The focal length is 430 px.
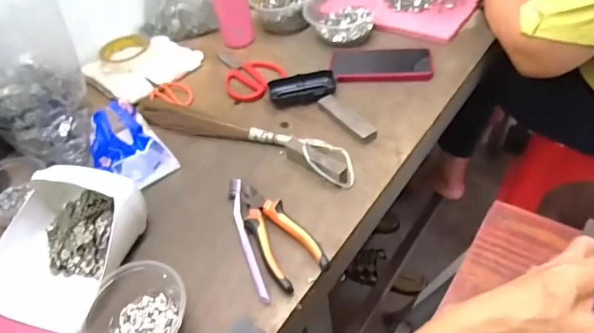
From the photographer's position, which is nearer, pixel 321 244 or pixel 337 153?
pixel 321 244

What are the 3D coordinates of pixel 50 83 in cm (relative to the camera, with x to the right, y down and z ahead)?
(-35.6, -12.0, 61.5)

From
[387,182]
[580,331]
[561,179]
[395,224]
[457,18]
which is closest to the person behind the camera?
[580,331]

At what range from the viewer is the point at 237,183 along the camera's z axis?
57.2 cm

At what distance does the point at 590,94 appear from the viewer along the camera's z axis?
2.594 feet

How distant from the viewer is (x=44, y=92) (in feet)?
1.97

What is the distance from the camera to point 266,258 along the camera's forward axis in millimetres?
489

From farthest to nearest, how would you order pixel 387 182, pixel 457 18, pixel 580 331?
pixel 457 18
pixel 387 182
pixel 580 331

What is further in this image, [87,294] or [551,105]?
[551,105]

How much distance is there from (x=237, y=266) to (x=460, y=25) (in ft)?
1.89

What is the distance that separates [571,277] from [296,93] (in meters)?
0.47

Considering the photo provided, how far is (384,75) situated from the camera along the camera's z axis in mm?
707

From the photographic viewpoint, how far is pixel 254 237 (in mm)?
519

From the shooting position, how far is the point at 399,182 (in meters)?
0.59

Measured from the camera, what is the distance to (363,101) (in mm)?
679

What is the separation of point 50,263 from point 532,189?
101.1 cm

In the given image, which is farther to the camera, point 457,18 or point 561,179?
point 561,179

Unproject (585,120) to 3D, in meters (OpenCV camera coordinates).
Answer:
(0.530, -0.085, 0.820)

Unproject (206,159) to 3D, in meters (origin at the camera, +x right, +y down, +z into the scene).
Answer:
(-0.131, -0.010, 0.623)

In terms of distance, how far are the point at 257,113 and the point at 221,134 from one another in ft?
0.24

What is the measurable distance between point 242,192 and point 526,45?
1.604 ft

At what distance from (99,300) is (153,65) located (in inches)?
17.96

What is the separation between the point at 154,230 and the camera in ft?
1.80
